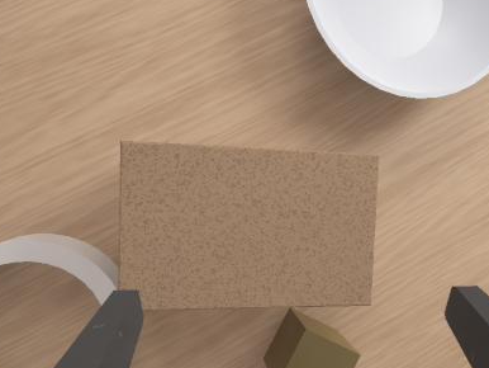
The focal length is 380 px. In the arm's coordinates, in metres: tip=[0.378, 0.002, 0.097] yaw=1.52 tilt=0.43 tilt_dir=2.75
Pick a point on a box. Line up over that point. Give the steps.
Box: pixel (246, 226)
Spot straight below the gripper: (253, 250)
Error right in the picture ≈ -0.003 m
Error up in the picture ≈ 0.010 m
Picture right, in the arm's axes = (cos(yaw), sin(yaw)) = (cos(1.52), sin(1.52)) = (0.051, 0.999)
Picture up, in the arm's axes = (-sin(yaw), cos(yaw)) = (-0.999, 0.051)
Move = error right * picture right + error up * picture up = -0.003 * (0.051, 0.999) + 0.010 * (-0.999, 0.051) = (-0.010, -0.002) m
Goal = tip + move = (0.378, 0.002) + (-0.010, -0.002) = (0.368, 0.000) m
Distance to move = sqrt((-0.010)^2 + (-0.002)^2) = 0.010 m
Already lined up (within 0.02 m)? 0.010 < 0.02, so yes
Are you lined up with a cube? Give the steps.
Cube: pixel (309, 361)
Spot straight below the gripper: (253, 250)
Error right in the picture ≈ 0.035 m
Error up in the picture ≈ -0.067 m
Picture right, in the arm's axes = (cos(yaw), sin(yaw)) = (cos(1.52), sin(1.52)) = (0.051, 0.999)
Picture up, in the arm's axes = (-sin(yaw), cos(yaw)) = (-0.999, 0.051)
Move = error right * picture right + error up * picture up = 0.035 * (0.051, 0.999) + (-0.067) * (-0.999, 0.051) = (0.069, 0.032) m
Goal = tip + move = (0.378, 0.002) + (0.069, 0.032) = (0.447, 0.034) m
Distance to move = sqrt(0.069^2 + 0.032^2) = 0.076 m
Lined up (within 0.02 m)? 0.076 >= 0.02, so no
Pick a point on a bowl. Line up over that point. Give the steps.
Bowl: pixel (417, 19)
Spot straight below the gripper: (253, 250)
Error right in the picture ≈ 0.114 m
Error up in the picture ≈ 0.127 m
Picture right, in the arm's axes = (cos(yaw), sin(yaw)) = (cos(1.52), sin(1.52)) = (0.051, 0.999)
Picture up, in the arm's axes = (-sin(yaw), cos(yaw)) = (-0.999, 0.051)
Move = error right * picture right + error up * picture up = 0.114 * (0.051, 0.999) + 0.127 * (-0.999, 0.051) = (-0.121, 0.120) m
Goal = tip + move = (0.378, 0.002) + (-0.121, 0.120) = (0.257, 0.122) m
Distance to move = sqrt((-0.121)^2 + 0.120^2) = 0.170 m
Already lined up (within 0.02 m)? 0.170 >= 0.02, so no
